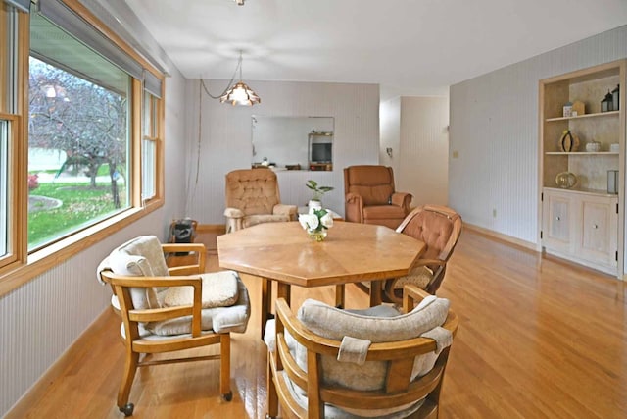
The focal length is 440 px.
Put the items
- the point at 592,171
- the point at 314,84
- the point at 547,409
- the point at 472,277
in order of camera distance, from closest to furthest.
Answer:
1. the point at 547,409
2. the point at 472,277
3. the point at 592,171
4. the point at 314,84

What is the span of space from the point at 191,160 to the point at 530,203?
497 cm

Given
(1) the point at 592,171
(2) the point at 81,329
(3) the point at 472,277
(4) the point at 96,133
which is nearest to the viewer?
(2) the point at 81,329

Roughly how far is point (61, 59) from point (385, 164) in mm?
7685

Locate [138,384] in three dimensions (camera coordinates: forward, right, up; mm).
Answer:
(2186, -872, -869)

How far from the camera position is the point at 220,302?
83.4 inches

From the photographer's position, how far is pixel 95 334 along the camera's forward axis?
282cm

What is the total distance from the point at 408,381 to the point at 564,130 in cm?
519

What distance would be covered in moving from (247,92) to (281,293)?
11.1ft

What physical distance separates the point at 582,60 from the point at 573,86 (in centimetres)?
71

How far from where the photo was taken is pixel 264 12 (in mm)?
3705

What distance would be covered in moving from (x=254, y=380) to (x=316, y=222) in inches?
35.6

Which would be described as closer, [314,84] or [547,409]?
[547,409]

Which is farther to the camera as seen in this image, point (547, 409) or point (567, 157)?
point (567, 157)

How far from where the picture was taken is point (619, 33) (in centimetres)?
420

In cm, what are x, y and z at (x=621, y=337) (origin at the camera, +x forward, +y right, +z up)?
(281, 198, -82)

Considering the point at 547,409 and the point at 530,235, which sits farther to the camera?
the point at 530,235

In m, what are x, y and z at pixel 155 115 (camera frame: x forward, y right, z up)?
(4.86, -1.75, 1.04)

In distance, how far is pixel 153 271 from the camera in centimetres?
222

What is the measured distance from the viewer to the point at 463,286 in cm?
394

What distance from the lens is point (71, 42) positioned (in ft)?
8.59

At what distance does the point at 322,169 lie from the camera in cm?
730

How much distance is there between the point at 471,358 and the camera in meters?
2.51
